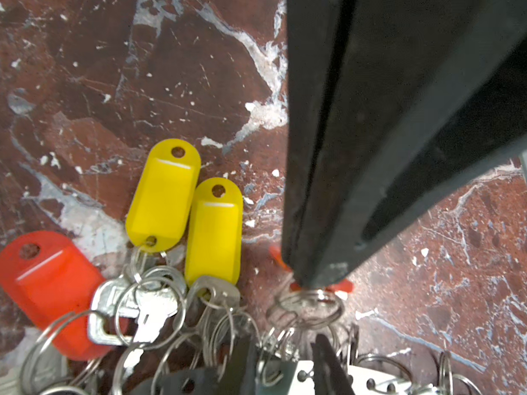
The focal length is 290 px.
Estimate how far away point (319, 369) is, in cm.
7.8
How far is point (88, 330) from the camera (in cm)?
9.6
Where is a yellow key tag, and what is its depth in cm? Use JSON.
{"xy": [160, 208], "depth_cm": 11.6}
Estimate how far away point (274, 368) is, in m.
0.105
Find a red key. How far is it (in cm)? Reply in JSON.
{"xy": [48, 278], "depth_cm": 9.7}
